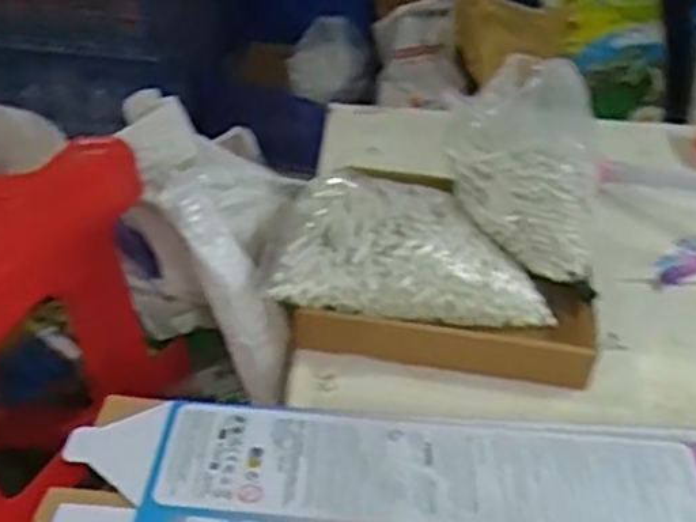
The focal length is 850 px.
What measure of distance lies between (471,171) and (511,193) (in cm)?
6.6

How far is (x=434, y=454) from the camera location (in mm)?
642

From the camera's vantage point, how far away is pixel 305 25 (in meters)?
2.799

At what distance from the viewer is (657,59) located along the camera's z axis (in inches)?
104.43

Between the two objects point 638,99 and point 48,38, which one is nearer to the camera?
point 48,38

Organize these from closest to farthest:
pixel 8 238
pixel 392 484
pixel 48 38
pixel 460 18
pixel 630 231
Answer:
pixel 392 484 → pixel 8 238 → pixel 630 231 → pixel 48 38 → pixel 460 18

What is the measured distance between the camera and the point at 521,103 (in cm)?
99.0

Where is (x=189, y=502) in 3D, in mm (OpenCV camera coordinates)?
(-111, 169, 592)

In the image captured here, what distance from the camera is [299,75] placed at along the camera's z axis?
2.635 meters

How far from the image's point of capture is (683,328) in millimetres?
1089

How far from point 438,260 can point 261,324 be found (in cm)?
22.1

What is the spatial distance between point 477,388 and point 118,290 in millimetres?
514

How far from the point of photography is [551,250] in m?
1.052

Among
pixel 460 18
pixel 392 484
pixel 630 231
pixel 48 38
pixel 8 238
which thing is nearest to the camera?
pixel 392 484

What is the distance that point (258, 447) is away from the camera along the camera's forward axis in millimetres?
636

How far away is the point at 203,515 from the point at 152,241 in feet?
2.299

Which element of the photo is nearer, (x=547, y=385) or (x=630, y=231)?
(x=547, y=385)

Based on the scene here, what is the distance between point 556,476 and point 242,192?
601mm

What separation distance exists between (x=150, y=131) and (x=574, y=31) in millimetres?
1794

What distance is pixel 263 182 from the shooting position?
114.1 centimetres

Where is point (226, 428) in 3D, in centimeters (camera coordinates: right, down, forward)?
(-9.3, 12.9, 65.1)

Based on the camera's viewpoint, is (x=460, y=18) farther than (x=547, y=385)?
Yes

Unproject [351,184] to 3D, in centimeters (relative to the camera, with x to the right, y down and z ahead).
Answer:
(0.4, -9.8, 108.0)
